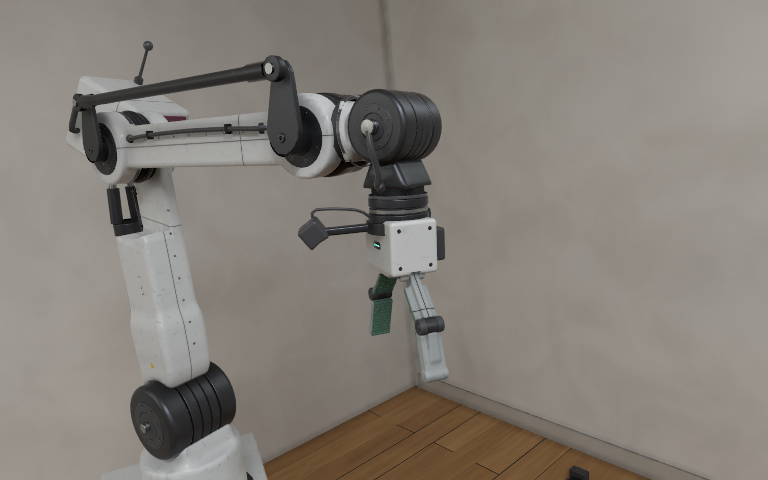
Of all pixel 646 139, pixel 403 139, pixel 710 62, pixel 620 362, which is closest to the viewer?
pixel 403 139

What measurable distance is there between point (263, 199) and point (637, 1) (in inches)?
66.48

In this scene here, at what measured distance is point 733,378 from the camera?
6.084 ft

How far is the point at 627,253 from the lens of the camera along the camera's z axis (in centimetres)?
205.4

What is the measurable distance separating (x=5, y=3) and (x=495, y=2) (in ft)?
6.039

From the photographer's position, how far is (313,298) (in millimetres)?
2629

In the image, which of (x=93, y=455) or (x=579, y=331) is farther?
(x=579, y=331)

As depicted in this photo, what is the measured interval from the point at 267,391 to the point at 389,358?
30.87 inches

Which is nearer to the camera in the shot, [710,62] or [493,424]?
[710,62]

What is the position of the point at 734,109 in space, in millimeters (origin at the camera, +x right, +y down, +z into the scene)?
(1141, -425, 1703)

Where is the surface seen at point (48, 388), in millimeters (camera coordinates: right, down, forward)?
(-1211, 536, 1889)

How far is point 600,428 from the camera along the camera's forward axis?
7.505ft

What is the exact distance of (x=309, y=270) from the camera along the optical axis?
260.0cm

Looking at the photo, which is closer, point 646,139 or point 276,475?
point 646,139

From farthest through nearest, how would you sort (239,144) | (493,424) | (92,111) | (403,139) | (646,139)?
(493,424) > (646,139) > (92,111) > (239,144) > (403,139)

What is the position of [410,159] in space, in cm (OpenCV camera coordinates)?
(2.7, -8.3, 54.2)

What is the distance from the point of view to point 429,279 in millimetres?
2914

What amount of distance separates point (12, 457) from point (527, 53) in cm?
248.9

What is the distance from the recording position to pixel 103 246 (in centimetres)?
197.5

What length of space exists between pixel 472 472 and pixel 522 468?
0.219m

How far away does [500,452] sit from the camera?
242.2 cm

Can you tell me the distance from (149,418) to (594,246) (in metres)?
1.824

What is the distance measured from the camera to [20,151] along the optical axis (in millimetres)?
1783
